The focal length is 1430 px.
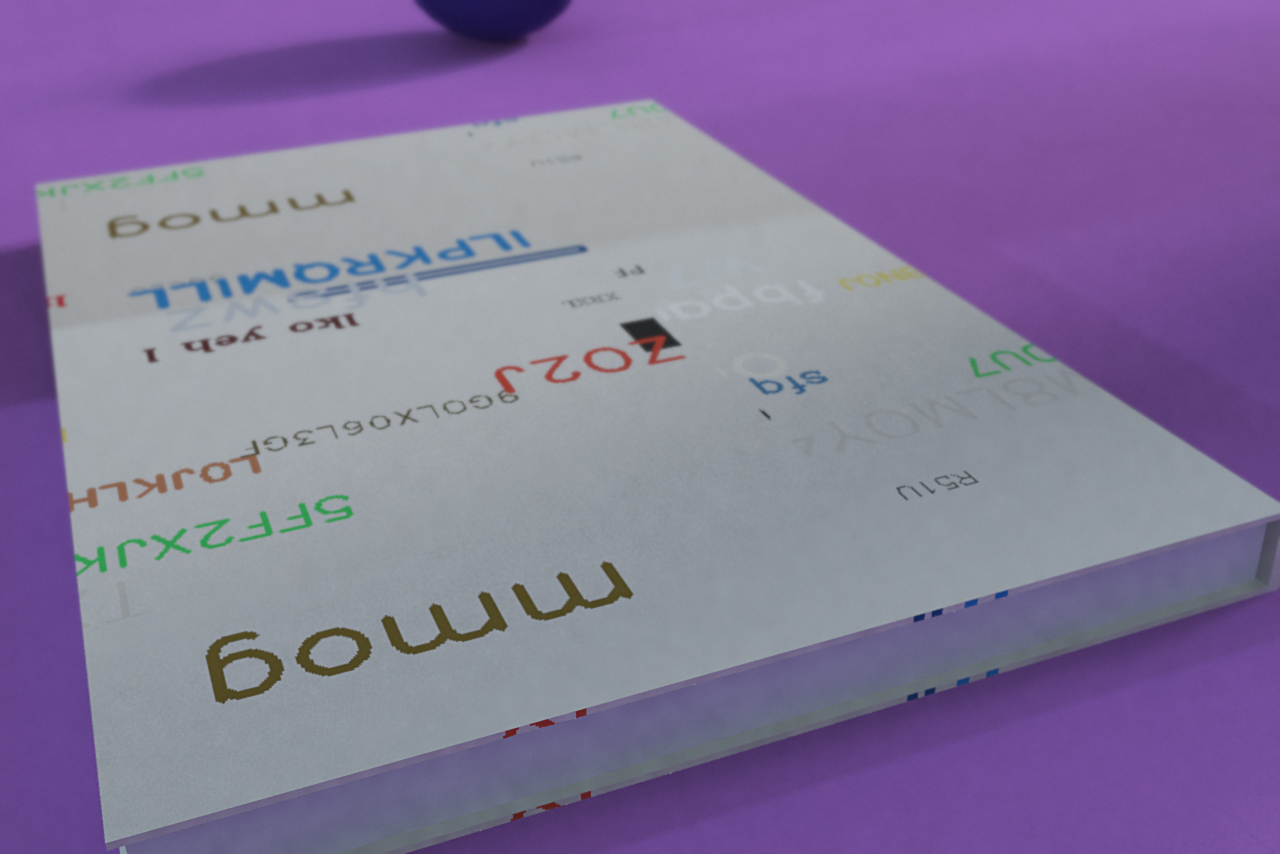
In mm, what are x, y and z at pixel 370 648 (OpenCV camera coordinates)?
(-32, 26, 168)

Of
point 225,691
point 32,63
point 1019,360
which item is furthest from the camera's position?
point 32,63

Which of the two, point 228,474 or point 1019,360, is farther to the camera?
point 1019,360

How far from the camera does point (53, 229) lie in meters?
0.296

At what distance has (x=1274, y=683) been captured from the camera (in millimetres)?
179

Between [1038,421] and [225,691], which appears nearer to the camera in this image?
[225,691]

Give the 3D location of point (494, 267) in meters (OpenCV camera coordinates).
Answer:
(-0.028, -0.030, 0.272)

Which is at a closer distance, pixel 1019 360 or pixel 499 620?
pixel 499 620

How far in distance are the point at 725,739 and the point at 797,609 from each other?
18 mm

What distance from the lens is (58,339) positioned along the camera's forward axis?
248 millimetres

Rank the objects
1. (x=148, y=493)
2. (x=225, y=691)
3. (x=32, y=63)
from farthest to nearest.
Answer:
(x=32, y=63), (x=148, y=493), (x=225, y=691)

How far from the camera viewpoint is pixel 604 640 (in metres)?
0.168

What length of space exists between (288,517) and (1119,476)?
0.115m

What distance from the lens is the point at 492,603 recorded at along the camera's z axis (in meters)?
0.176

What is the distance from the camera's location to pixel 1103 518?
7.44 inches

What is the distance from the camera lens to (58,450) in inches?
9.44

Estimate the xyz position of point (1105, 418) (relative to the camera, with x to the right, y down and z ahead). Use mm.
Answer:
(69, -1, 213)

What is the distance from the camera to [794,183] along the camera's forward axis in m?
0.350

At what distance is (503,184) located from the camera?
12.37 inches

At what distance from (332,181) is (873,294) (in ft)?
0.429

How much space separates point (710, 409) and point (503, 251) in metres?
0.078

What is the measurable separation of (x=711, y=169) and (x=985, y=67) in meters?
0.160

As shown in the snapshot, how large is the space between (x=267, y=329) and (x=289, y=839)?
118 mm
